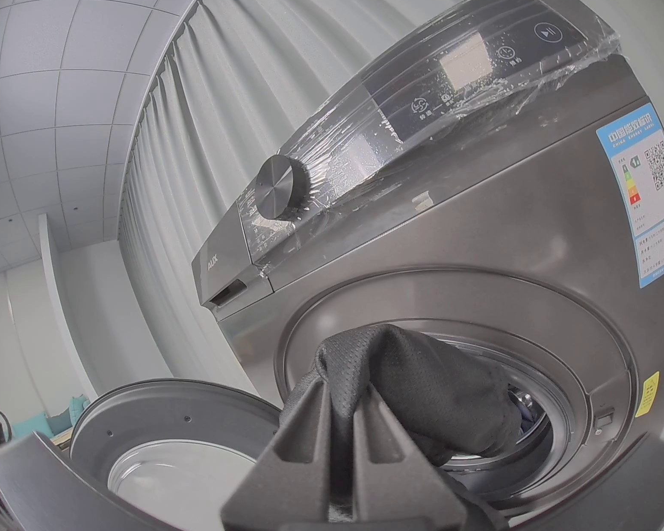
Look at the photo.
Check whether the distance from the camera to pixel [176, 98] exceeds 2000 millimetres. no
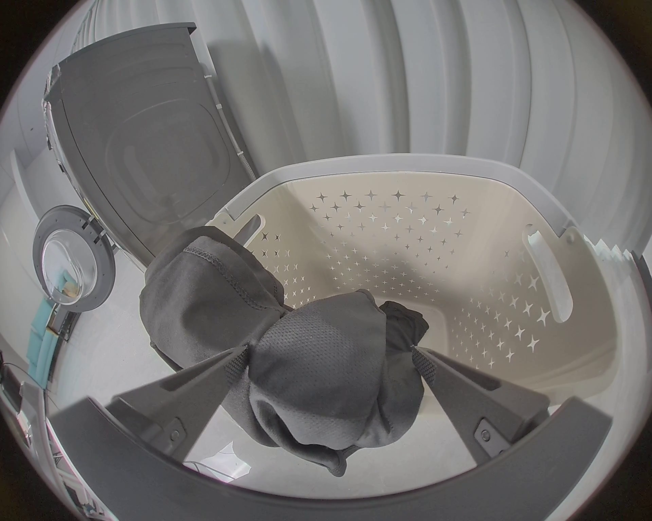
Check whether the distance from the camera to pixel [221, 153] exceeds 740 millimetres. no
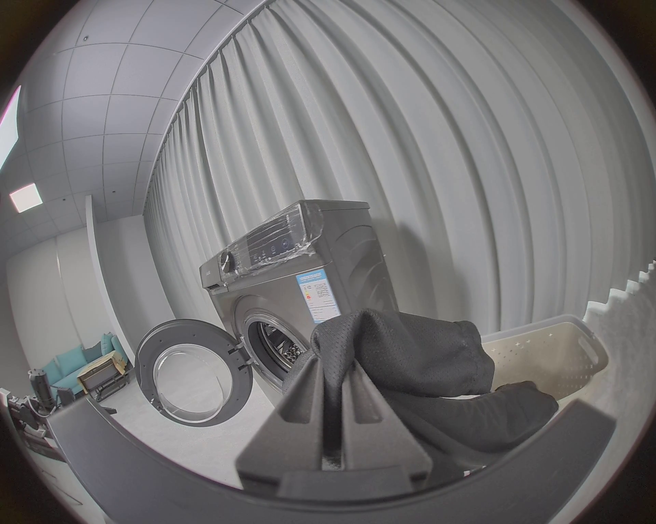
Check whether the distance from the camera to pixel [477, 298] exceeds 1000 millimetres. no
